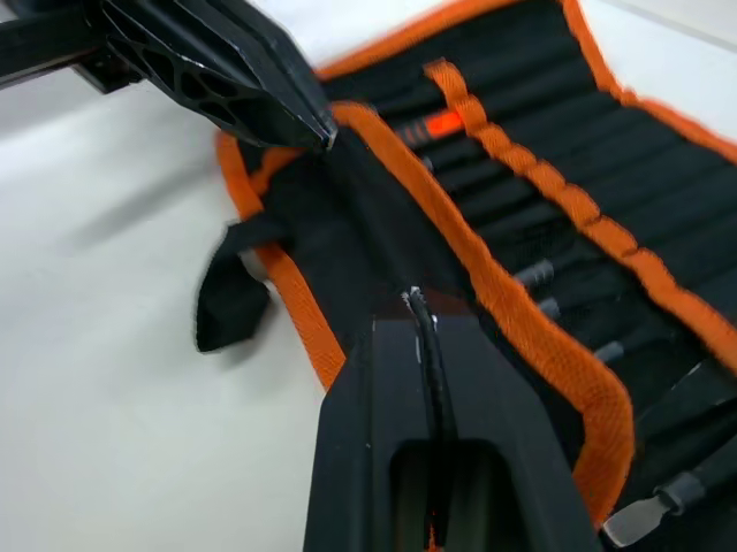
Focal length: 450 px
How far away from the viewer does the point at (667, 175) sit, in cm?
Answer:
16.2 cm
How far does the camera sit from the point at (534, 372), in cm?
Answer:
12.2 cm
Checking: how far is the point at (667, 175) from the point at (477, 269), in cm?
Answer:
8.4 cm
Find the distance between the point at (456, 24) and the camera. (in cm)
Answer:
19.9 cm
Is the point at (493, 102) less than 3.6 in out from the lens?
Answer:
no
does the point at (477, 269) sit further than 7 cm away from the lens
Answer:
yes
